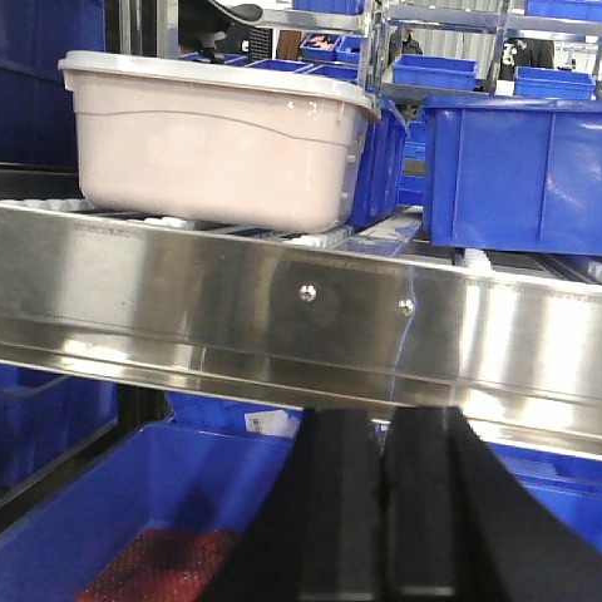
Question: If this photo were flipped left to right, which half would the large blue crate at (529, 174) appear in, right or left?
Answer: Left

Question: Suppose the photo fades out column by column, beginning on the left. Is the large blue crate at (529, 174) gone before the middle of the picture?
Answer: No

